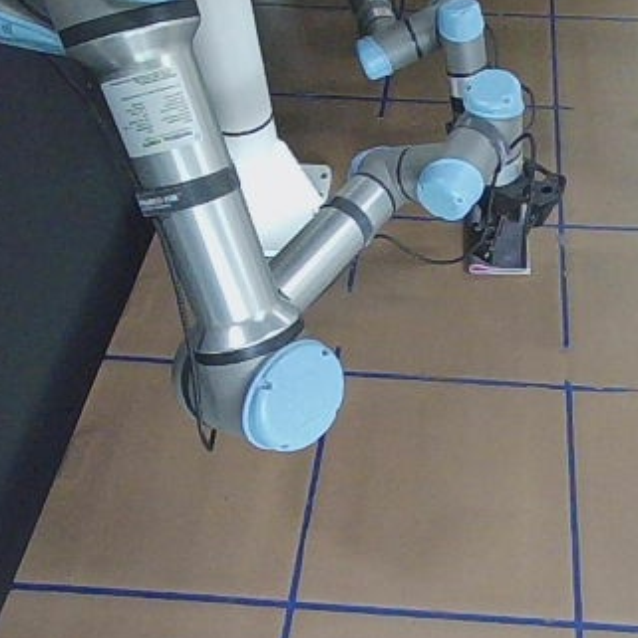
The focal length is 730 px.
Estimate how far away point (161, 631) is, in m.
1.00
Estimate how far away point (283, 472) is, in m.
1.14
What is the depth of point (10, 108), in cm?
107.1
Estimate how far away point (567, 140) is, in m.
1.62
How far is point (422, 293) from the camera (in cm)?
135.2
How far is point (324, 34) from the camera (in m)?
1.86
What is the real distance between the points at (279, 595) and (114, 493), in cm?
31.4
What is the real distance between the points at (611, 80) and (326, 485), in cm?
124.5
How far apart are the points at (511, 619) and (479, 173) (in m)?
0.59
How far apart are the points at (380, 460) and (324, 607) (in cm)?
24.4
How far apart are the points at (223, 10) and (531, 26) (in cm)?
105.2
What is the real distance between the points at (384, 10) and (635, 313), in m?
0.74
